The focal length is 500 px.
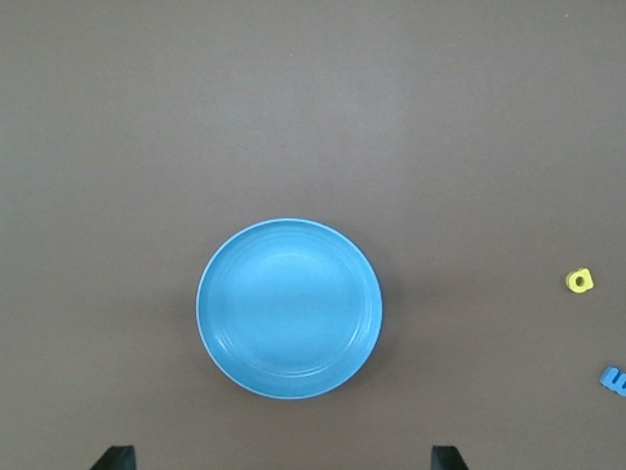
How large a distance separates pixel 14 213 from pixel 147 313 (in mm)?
178

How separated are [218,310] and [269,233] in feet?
0.33

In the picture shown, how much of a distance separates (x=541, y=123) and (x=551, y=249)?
136 mm

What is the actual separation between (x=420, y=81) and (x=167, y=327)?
0.38 metres

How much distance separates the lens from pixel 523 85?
0.53 metres

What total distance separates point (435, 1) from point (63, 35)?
0.38 m

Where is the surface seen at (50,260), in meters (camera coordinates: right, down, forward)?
(-0.287, 0.028, 0.547)

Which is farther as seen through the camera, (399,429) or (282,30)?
(399,429)

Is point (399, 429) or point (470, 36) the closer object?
point (470, 36)

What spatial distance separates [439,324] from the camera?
1.807 ft

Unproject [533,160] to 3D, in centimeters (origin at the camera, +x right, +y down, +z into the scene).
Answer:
(23.5, -7.8, 53.5)

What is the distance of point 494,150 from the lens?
1.754 feet

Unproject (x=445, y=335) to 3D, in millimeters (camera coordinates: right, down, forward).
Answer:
(149, 112, 552)

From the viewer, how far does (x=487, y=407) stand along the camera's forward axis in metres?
0.56

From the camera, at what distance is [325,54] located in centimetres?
52.8

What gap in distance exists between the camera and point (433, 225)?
0.54 m

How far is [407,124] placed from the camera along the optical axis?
53.3cm

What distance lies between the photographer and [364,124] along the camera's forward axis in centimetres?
53.3

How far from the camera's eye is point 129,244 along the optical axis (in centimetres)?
54.5

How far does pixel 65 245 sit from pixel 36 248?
32 millimetres
